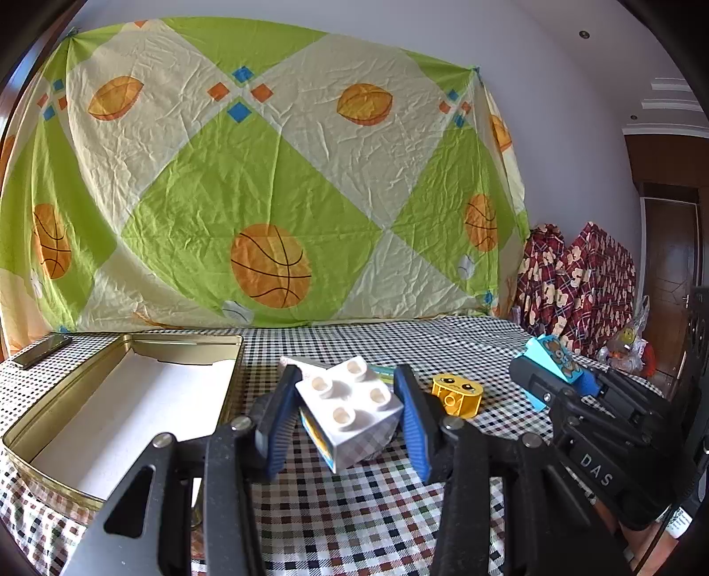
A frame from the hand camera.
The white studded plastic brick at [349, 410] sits 9 cm from the camera.
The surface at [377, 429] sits 9 cm from the camera.
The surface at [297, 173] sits 46 cm from the camera.
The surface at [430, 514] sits 14 cm from the camera.
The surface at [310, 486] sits 17 cm from the camera.
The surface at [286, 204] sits 47 cm from the camera.
